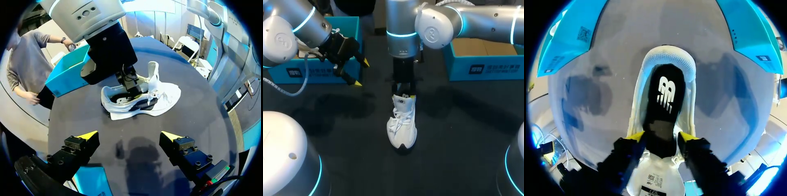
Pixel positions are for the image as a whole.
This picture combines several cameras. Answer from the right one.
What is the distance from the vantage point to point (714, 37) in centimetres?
14.5

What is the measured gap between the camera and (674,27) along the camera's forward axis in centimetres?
14.0

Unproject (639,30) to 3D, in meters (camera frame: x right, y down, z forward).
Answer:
(-0.051, -0.157, 0.140)

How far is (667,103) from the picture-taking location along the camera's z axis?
0.471 feet

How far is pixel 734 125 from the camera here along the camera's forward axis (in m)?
0.215

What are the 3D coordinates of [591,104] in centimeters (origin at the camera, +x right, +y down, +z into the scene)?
(-20.1, 1.2, 18.1)

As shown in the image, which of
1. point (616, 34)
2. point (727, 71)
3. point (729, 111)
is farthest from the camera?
point (729, 111)

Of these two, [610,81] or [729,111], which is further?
[729,111]

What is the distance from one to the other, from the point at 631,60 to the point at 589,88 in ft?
0.464

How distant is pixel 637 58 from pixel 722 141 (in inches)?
14.47

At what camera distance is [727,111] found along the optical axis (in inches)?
7.82

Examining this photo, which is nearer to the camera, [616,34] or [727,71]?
[616,34]

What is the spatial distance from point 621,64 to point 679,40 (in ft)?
0.439

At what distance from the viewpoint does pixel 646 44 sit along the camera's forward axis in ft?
0.496

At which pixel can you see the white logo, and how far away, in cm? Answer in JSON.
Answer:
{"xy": [664, 93], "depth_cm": 14.1}

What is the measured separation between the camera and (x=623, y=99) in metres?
0.181

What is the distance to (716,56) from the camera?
0.159 m

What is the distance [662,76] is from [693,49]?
102 millimetres
